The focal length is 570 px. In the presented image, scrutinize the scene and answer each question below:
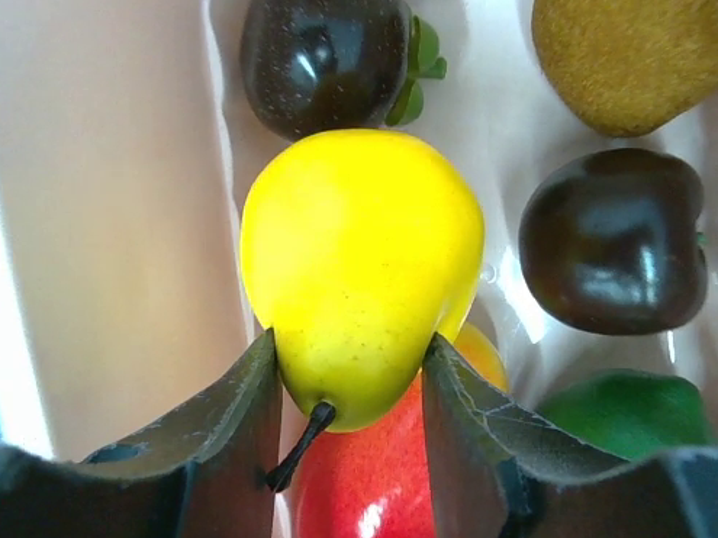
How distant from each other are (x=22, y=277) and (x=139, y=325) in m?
0.038

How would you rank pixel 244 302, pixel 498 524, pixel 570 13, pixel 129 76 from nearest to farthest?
pixel 498 524 < pixel 129 76 < pixel 570 13 < pixel 244 302

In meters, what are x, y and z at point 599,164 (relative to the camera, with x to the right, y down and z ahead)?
(0.079, -0.034, 0.184)

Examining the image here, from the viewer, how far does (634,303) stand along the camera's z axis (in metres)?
0.178

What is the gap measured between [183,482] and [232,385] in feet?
0.147

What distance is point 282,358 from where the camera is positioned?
5.19 inches

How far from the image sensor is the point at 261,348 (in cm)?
12.9

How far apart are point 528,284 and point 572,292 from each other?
0.020m

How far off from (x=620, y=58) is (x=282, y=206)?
118 millimetres

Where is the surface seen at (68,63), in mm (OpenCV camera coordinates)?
(-68, -48, 133)

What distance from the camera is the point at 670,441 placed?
0.587 feet

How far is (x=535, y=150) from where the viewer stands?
22.8 centimetres

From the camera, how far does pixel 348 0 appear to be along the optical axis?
17.5cm

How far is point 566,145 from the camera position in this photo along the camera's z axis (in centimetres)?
22.5

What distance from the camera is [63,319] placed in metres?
0.126

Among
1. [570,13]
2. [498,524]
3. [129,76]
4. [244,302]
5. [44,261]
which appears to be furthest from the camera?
[244,302]

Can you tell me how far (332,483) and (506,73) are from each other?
174 mm

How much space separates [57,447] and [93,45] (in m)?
0.097

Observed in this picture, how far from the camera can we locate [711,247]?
0.219 meters

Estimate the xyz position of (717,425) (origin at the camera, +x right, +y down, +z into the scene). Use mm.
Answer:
(150, 66, 234)

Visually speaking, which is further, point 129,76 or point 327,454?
point 327,454

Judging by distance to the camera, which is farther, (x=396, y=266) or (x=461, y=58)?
(x=461, y=58)

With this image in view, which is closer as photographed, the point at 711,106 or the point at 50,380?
the point at 50,380
